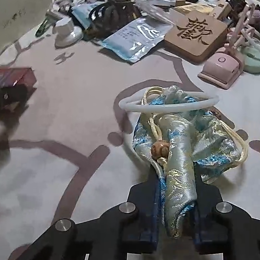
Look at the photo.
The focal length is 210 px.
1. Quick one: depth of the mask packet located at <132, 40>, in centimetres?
27.0cm
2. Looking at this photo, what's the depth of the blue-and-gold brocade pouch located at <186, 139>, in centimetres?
11.1cm
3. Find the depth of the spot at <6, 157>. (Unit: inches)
6.9in
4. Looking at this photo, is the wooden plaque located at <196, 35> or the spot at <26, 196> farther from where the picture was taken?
the wooden plaque located at <196, 35>
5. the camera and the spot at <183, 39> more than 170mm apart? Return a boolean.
true
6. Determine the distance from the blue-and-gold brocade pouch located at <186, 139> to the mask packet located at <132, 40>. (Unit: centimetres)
20.6cm
